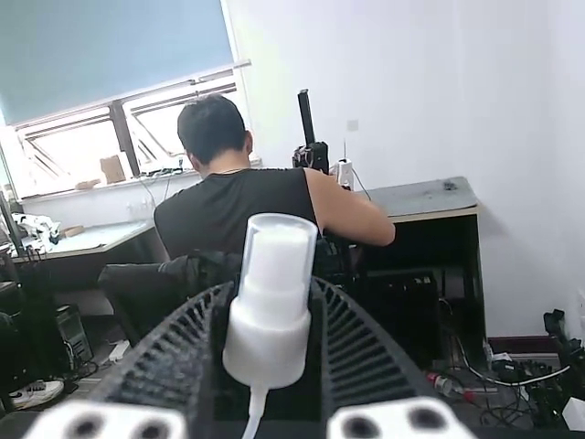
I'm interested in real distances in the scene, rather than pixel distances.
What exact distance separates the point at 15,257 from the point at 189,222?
1614 mm

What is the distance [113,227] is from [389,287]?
5.113ft

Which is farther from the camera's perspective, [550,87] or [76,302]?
[76,302]

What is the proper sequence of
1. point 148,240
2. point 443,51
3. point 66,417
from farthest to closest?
point 148,240, point 443,51, point 66,417

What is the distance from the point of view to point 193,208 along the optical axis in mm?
846

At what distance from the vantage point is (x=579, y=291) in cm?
146.8

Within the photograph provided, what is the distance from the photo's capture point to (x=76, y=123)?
248.5cm

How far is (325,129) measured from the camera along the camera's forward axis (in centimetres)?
190.1

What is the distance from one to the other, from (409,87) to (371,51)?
21.9 centimetres

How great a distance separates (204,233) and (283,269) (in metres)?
0.74

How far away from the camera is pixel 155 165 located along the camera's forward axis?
94.77 inches

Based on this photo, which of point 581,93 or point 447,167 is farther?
point 447,167

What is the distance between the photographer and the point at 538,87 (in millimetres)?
1500

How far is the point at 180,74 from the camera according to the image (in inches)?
84.36

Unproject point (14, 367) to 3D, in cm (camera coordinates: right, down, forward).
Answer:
(-130.8, 73.4, 198.4)

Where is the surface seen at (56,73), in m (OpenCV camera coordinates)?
(-1.332, -0.812, 2.399)

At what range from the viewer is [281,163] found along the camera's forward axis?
202.1 cm

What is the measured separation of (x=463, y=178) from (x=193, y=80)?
1392mm

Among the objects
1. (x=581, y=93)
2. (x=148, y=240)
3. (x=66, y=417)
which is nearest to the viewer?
(x=66, y=417)

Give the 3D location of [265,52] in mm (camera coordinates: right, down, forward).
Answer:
(-98, -743, 1906)

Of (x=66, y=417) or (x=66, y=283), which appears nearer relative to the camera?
(x=66, y=417)

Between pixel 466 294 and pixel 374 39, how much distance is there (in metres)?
1.11

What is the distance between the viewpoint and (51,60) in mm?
2382
